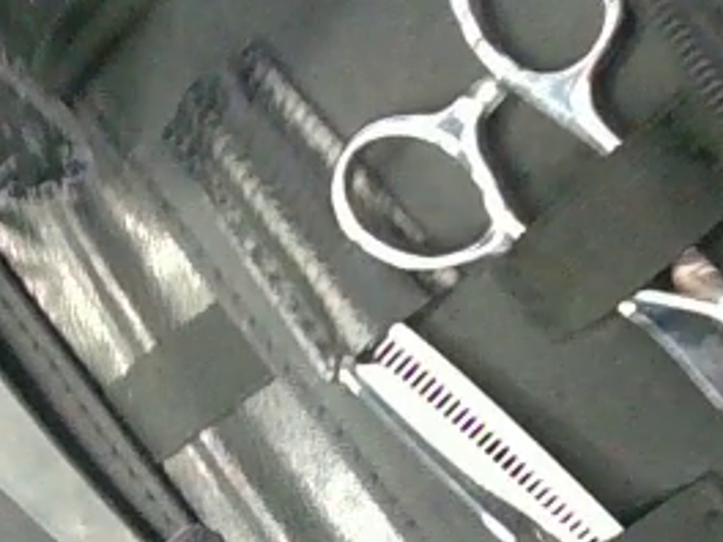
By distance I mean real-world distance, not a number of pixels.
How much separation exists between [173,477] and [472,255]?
7.4 cm

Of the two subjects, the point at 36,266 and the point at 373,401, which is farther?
the point at 36,266

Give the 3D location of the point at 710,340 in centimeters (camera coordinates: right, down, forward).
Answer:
(5.2, 1.1, 16.0)

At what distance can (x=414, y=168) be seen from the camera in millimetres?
180

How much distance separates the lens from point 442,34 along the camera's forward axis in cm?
17.6

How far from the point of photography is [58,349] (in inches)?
8.14

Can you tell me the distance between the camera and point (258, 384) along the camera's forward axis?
0.643ft

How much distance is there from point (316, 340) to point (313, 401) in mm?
11

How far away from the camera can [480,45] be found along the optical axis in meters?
0.168

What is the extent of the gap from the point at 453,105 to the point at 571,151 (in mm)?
20

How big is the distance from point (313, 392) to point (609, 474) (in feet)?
0.178

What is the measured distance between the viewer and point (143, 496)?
0.202 metres

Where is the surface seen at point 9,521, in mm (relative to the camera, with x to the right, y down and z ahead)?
(-69, 49, 205)

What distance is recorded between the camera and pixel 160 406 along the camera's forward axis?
0.662ft

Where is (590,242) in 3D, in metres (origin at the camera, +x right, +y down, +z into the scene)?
(0.034, -0.004, 0.163)

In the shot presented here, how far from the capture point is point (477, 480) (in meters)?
0.181

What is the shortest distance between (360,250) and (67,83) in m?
0.065

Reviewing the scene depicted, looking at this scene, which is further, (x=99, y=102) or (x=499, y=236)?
(x=99, y=102)

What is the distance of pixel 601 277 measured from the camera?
0.163 metres

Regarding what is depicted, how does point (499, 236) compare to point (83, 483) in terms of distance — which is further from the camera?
point (83, 483)

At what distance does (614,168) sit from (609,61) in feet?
0.054
